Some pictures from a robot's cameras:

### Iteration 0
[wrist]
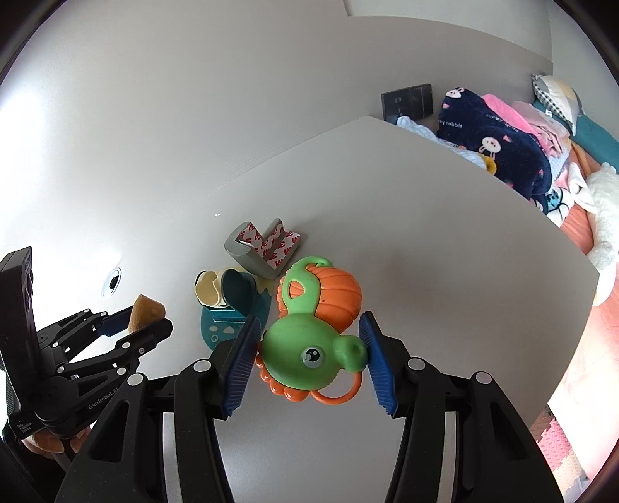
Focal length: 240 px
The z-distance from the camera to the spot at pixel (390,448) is 124 millimeters.
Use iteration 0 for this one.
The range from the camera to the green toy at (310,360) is 95 millimeters.

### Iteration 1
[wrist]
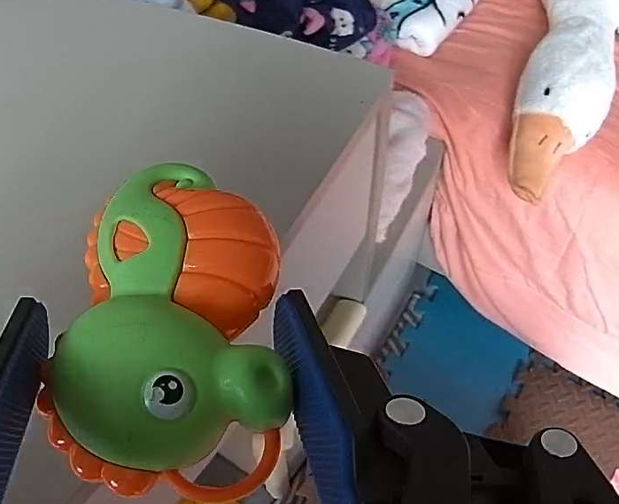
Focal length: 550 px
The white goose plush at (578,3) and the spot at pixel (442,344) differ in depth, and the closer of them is the white goose plush at (578,3).

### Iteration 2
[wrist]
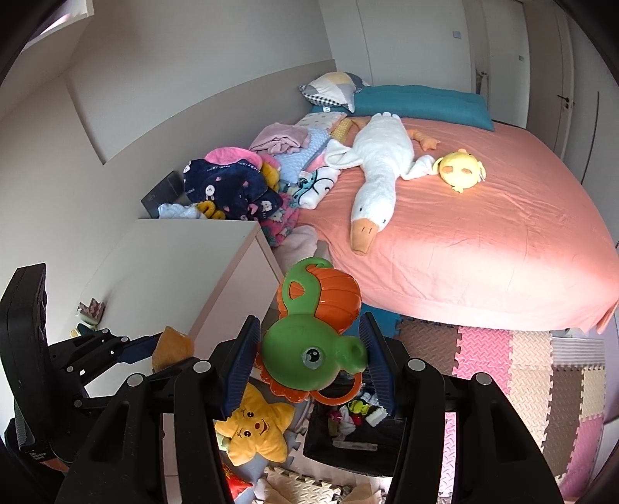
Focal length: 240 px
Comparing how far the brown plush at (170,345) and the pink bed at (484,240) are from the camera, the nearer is the brown plush.
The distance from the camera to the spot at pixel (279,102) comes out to 1209 millimeters.
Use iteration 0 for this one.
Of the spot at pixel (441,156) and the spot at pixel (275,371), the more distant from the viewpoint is the spot at pixel (441,156).
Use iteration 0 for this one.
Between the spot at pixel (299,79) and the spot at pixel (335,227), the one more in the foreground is the spot at pixel (335,227).
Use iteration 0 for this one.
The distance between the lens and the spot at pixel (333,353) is 97 millimeters.
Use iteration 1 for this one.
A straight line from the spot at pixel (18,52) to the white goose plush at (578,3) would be 776 millimeters long.
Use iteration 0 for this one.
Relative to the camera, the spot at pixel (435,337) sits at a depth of 163 millimeters.
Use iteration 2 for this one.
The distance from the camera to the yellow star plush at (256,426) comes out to 712 millimeters.
